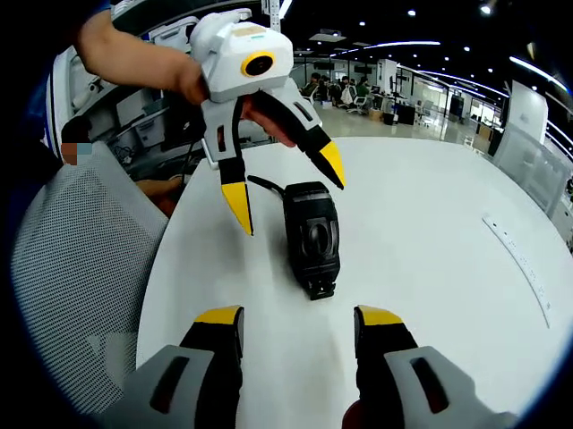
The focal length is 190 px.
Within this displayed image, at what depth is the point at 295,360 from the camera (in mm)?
129

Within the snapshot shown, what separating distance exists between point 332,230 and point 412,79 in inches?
252.05

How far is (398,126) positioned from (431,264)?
4725mm

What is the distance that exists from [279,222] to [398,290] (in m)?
0.175

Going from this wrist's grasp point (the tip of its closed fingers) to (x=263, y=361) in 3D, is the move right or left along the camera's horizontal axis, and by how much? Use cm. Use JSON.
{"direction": "left", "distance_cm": 3.0}

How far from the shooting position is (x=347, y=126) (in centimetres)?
343.7

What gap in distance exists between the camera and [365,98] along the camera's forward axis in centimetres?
404.1

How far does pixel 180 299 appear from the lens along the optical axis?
0.568 ft

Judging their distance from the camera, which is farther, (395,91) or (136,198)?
(395,91)

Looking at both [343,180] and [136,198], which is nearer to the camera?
[343,180]

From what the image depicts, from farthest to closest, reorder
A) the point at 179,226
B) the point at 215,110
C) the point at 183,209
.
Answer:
1. the point at 183,209
2. the point at 179,226
3. the point at 215,110

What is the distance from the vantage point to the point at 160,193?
75.3 cm

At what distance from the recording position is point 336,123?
11.735ft

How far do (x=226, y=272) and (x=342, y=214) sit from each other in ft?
0.571

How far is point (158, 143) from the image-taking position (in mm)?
1009

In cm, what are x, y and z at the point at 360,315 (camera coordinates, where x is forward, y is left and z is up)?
(9.2, -3.7, -5.4)

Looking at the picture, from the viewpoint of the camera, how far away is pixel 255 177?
0.363m

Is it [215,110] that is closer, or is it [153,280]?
[215,110]

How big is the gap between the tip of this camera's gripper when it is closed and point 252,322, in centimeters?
6.5

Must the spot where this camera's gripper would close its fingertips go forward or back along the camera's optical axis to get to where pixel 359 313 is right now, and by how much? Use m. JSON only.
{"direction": "back", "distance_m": 0.031}

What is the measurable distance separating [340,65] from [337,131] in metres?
3.255

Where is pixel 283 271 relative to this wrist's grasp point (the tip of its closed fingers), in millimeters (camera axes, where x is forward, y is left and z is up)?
(76, 15, 5)

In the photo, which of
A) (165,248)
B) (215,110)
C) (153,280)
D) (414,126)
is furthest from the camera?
(414,126)

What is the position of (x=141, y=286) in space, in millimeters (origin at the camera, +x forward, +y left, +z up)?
(197, 220, -98)

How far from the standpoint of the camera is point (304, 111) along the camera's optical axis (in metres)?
0.154

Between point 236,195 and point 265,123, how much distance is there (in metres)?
0.084

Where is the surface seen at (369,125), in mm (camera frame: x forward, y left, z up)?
(3506, -1623, 2013)
